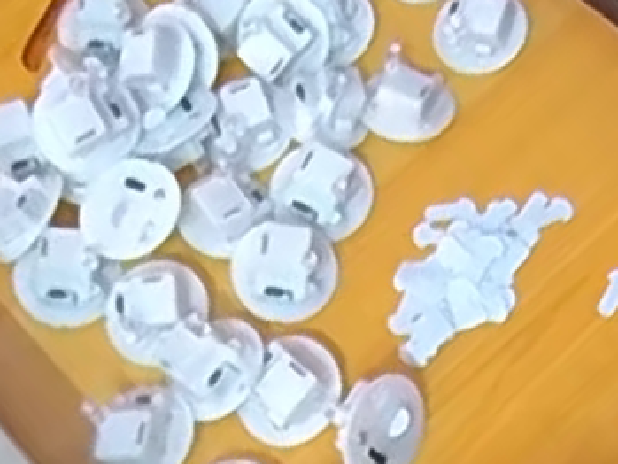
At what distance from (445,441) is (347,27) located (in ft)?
0.485

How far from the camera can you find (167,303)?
372 mm

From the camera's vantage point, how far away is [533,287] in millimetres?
379

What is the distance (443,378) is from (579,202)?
0.250ft

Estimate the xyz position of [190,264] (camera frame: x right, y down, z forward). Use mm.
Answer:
(-37, 10, 390)

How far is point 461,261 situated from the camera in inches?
15.15

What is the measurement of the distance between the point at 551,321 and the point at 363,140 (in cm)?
8.7

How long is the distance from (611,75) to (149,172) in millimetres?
161

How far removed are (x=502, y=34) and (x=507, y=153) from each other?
0.133 ft

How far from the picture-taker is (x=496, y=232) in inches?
15.27

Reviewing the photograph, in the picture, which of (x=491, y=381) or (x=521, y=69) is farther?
(x=521, y=69)

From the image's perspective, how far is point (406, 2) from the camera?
43.1 centimetres

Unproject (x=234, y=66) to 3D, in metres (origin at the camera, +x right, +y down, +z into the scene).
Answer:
(-0.025, -0.056, 0.411)

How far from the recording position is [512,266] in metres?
0.383

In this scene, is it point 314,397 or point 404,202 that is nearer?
point 314,397

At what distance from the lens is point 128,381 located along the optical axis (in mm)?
382

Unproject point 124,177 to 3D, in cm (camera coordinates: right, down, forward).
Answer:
(-5.7, -1.7, 38.6)

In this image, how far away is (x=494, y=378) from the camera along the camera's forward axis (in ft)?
1.202

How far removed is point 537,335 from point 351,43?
122mm

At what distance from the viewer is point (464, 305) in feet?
1.241

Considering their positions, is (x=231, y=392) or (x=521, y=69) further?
(x=521, y=69)
